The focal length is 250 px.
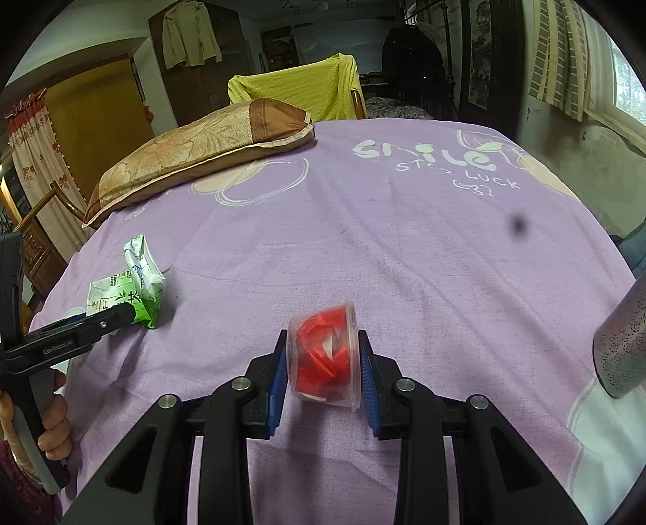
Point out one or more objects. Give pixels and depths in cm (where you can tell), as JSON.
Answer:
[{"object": "purple sheet", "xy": [404, 242], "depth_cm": 20.1}, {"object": "grey metal bin", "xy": [622, 347]}, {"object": "yellow cloth", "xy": [299, 89], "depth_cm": 84.8}, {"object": "clear plastic cup", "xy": [323, 355]}]

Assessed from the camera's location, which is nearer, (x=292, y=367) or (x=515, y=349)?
(x=292, y=367)

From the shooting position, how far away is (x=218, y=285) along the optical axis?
19.8 cm

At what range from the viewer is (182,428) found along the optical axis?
2.19 inches

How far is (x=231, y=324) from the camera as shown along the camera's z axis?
0.169 meters

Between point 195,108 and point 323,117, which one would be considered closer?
point 323,117

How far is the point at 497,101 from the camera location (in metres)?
0.934

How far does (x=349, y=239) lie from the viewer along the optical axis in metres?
0.212

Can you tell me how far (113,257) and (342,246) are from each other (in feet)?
1.098

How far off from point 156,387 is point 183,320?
61 millimetres

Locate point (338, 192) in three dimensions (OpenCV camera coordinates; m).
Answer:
(0.016, -0.093, 0.271)

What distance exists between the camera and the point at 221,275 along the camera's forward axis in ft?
0.674

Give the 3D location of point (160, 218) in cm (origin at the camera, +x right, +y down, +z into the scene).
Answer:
(-25.1, -8.7, 31.3)

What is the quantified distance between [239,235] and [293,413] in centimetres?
18.1

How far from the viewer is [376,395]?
0.074 m

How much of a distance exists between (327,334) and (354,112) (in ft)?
3.538

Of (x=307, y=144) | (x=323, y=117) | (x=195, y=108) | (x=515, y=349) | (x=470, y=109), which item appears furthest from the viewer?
(x=195, y=108)

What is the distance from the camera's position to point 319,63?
775mm
